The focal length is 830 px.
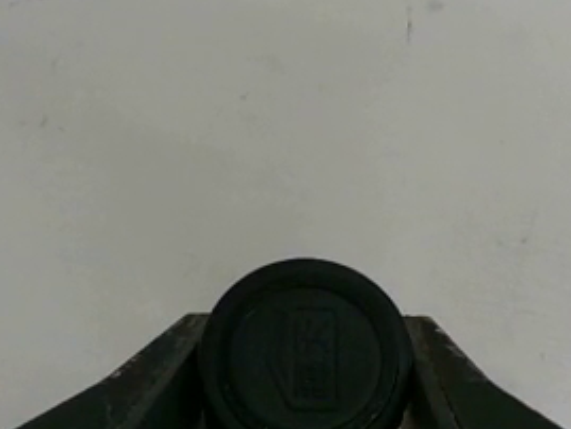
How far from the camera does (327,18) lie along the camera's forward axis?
1.491 feet

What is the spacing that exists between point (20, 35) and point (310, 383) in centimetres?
38.9

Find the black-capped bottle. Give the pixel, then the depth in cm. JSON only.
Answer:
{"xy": [302, 359], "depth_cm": 11.8}

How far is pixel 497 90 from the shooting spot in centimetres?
43.2

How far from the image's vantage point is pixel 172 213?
1.336 ft

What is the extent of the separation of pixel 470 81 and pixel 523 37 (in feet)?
0.14

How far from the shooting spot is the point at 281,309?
0.12 m

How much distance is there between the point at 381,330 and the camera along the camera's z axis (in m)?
0.12

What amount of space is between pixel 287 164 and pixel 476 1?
14.6 cm

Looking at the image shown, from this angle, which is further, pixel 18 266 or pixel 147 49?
pixel 147 49

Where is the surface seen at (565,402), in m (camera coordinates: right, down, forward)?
(0.126, 0.084, 0.361)

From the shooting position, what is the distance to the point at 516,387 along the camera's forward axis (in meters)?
0.36

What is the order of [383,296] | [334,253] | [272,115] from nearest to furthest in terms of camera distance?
[383,296]
[334,253]
[272,115]

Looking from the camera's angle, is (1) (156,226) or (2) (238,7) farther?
(2) (238,7)

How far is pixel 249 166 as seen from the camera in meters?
0.42

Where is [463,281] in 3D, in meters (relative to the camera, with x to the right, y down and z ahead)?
(0.085, 0.032, 0.387)

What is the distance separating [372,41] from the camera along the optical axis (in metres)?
0.45

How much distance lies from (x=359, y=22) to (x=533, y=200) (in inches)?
5.39
